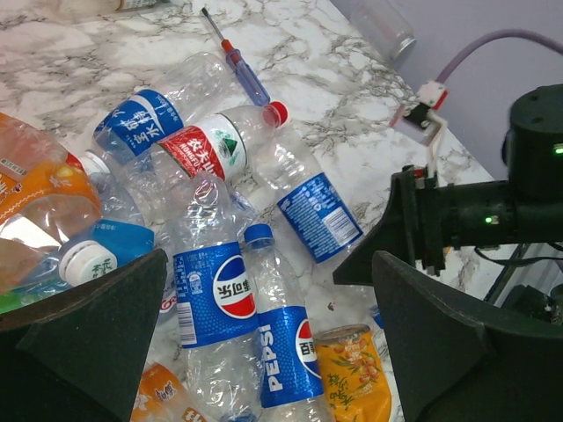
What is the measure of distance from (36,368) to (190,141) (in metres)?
0.295

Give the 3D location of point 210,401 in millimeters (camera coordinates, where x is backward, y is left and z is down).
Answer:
(-279, 60, 152)

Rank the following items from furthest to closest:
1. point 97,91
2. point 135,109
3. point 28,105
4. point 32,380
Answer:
point 97,91 → point 28,105 → point 135,109 → point 32,380

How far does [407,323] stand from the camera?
10.7cm

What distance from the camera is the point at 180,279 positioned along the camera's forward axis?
0.914 feet

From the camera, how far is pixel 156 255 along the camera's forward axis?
0.139 metres

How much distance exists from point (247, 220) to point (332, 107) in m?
0.284

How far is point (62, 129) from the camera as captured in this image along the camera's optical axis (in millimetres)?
366

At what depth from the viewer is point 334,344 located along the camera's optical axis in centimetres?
31.3

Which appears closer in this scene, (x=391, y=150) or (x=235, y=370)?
(x=235, y=370)

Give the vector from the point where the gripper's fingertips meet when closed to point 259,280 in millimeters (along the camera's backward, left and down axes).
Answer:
(-174, 16, 43)

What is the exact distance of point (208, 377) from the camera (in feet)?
0.928

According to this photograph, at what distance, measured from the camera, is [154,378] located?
25.6 cm

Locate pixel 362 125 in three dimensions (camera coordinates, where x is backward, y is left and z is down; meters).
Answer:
(-0.562, -0.128, -0.147)

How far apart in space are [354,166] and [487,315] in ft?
1.463

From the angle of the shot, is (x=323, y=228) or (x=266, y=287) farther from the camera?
(x=323, y=228)

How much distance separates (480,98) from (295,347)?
1.919 ft

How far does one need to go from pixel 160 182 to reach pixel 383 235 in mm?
214

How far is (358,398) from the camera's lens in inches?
12.05

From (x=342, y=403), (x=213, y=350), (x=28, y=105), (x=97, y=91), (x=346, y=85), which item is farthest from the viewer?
(x=346, y=85)

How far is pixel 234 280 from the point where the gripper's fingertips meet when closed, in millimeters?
144

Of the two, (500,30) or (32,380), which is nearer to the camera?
(32,380)

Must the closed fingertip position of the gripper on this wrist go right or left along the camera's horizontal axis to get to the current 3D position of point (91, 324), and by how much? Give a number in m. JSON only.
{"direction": "left", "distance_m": 0.045}

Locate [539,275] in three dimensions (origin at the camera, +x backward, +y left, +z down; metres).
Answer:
(-0.555, -0.416, 0.098)

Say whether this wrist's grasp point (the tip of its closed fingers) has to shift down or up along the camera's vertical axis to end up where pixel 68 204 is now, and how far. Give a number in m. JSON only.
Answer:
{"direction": "up", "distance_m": 0.026}

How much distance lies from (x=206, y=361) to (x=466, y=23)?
0.670 m

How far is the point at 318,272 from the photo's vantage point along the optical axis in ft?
1.332
